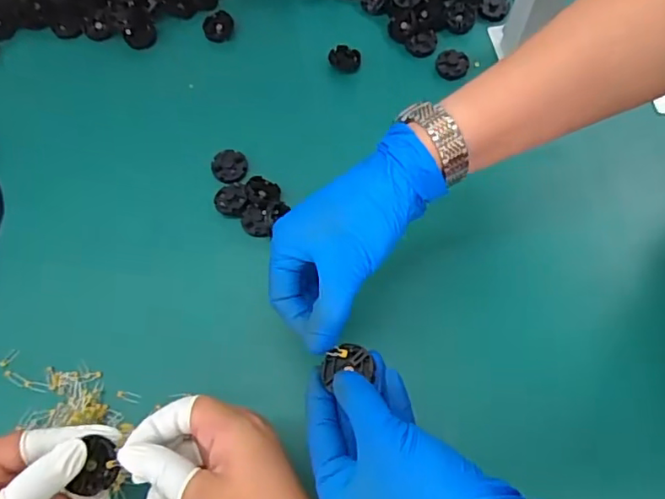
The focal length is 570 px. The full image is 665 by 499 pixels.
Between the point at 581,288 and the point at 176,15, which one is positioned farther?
the point at 176,15

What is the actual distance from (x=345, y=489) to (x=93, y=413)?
24.3cm

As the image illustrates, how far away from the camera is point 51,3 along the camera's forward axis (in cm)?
57.8

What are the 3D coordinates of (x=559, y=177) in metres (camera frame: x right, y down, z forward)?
(0.210, -0.067, 0.531)

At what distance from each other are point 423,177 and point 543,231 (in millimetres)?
238

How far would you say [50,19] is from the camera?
583mm

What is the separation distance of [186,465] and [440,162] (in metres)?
0.222

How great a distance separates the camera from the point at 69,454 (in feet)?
1.009

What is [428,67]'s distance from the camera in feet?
1.880

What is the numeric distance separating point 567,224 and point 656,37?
0.229 meters

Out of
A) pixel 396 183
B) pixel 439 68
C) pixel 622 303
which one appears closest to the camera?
pixel 396 183

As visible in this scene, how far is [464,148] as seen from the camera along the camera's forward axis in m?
0.330

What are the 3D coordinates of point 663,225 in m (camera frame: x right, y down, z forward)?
(0.298, -0.022, 0.515)

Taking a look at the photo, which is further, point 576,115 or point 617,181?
point 617,181

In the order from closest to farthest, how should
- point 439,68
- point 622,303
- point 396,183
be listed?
1. point 396,183
2. point 622,303
3. point 439,68

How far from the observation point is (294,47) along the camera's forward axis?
0.581m

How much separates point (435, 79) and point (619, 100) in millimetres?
250

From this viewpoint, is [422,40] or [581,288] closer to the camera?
[581,288]

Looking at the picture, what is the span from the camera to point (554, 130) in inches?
13.64

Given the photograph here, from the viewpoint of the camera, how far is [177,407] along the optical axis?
33.4cm

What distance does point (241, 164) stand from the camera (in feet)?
1.699

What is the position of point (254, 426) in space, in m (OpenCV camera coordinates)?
(-0.044, 0.099, 0.320)

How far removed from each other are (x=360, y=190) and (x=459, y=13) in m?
0.341
